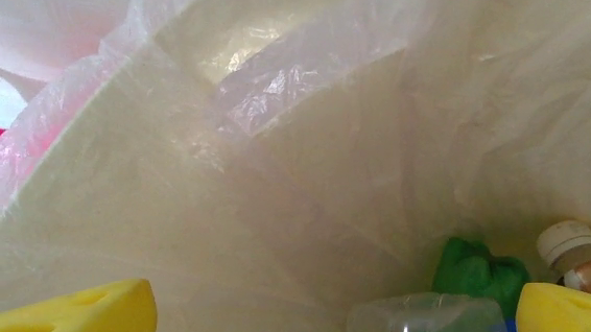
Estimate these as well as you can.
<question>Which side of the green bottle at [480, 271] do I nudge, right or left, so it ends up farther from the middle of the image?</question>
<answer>left</answer>
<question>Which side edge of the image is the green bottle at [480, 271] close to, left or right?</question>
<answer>right</answer>
